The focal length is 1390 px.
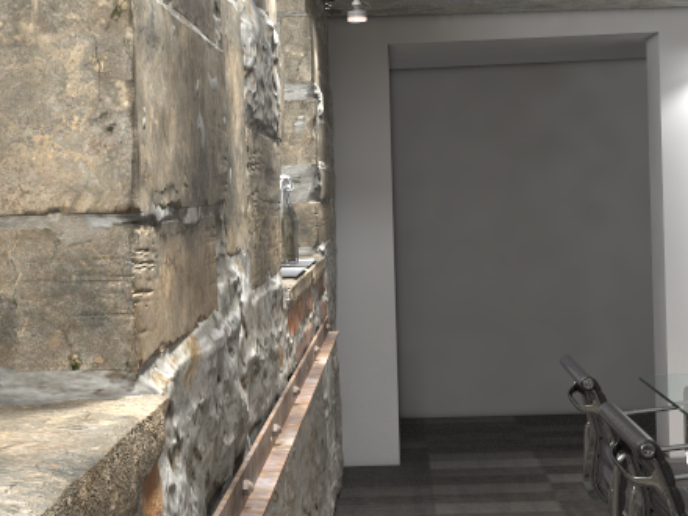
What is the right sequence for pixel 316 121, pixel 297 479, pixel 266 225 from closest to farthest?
pixel 266 225 → pixel 297 479 → pixel 316 121

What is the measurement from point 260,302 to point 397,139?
16.6 feet

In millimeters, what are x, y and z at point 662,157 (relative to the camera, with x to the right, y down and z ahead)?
(1518, -481, 6559)

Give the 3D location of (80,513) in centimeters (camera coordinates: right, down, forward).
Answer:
(-22, 22, 120)

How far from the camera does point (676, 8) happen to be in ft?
21.4

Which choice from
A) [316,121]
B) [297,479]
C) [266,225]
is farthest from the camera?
[316,121]

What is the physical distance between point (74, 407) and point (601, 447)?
2499 millimetres

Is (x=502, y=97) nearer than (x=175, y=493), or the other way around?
(x=175, y=493)

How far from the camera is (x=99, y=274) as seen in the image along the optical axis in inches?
63.1

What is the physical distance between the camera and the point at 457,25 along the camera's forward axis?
657 cm

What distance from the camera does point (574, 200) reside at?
26.0 feet

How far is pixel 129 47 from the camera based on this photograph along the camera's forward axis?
5.18 feet

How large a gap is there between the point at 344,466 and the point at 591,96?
2.69 metres

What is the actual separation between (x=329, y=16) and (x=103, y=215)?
5.07 metres

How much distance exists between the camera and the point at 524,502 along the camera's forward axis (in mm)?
5785

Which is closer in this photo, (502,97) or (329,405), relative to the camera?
(329,405)

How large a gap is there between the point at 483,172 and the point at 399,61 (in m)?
0.90

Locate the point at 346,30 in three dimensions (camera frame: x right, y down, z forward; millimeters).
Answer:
(12, -1086, 6587)

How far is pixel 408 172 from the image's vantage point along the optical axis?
7968mm

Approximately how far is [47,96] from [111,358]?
310 mm

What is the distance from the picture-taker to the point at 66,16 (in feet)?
5.18

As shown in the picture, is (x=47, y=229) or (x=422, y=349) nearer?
(x=47, y=229)

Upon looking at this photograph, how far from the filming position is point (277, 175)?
11.5 ft
